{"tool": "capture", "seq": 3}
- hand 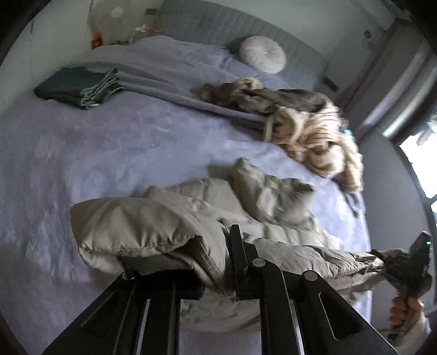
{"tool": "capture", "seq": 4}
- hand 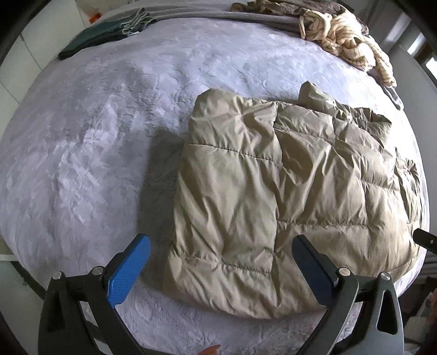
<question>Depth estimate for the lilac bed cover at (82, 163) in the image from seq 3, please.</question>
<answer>~0.290 metres</answer>
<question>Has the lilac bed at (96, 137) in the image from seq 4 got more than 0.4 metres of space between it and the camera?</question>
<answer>No</answer>
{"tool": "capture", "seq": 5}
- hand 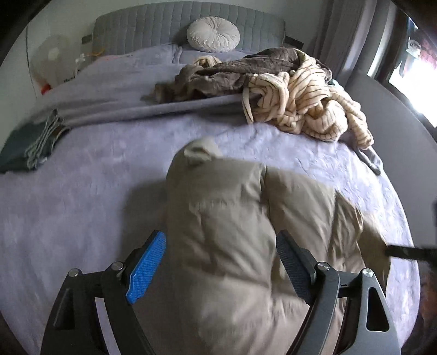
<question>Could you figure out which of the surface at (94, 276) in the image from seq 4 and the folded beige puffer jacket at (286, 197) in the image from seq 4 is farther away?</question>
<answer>The folded beige puffer jacket at (286, 197) in the image from seq 4</answer>
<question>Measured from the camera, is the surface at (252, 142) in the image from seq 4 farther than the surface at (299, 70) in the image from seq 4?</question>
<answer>No</answer>
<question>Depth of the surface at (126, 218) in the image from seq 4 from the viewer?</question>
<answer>~0.204 metres</answer>
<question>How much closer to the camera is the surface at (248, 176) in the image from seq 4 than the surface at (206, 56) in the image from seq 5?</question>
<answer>0.236 metres</answer>
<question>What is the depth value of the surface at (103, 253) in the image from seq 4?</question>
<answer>~0.181 metres</answer>
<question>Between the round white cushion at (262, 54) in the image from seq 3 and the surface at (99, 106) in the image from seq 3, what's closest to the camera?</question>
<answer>The surface at (99, 106) in the image from seq 3</answer>
